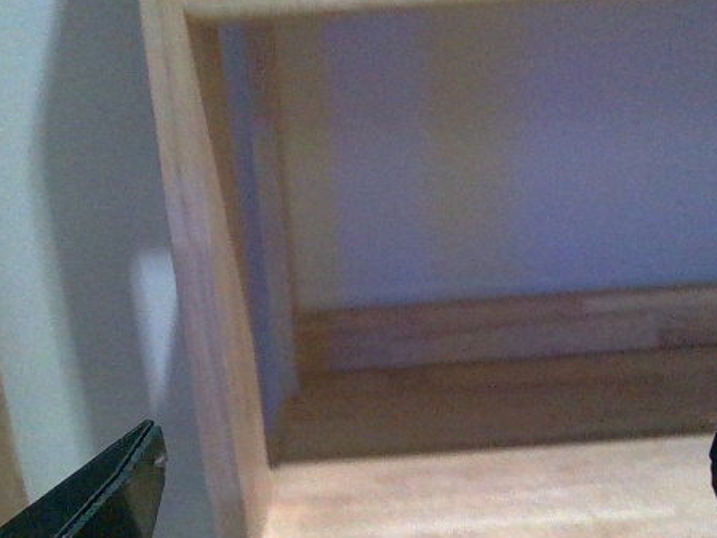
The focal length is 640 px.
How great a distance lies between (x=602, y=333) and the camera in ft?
1.87

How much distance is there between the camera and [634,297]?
22.43 inches

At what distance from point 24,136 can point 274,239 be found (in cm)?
23.1

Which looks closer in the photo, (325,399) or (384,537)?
(384,537)

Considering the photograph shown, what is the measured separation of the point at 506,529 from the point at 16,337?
0.49 metres

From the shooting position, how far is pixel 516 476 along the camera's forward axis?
0.38m

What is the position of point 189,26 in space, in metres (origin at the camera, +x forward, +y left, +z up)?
(0.254, 0.065, 0.094)

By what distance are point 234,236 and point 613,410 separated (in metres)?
0.32

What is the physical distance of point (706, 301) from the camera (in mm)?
568

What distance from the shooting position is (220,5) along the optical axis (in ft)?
0.83

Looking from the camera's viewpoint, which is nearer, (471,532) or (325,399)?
(471,532)

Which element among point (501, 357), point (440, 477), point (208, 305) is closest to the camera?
point (208, 305)

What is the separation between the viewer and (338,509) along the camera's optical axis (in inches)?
14.08

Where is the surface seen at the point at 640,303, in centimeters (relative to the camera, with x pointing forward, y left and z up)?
(56.9, -25.7, -3.1)

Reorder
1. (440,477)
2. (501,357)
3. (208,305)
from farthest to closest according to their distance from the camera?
(501,357) > (440,477) > (208,305)

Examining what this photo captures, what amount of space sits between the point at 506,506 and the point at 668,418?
168mm

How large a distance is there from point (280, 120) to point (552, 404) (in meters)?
0.32

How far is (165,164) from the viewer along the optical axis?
10.18 inches

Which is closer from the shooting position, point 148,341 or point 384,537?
point 384,537

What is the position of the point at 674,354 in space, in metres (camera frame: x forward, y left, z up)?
(0.551, -0.281, -0.076)

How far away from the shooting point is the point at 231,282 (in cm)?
29.8

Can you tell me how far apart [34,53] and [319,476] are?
0.41 m

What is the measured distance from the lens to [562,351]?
0.57 m
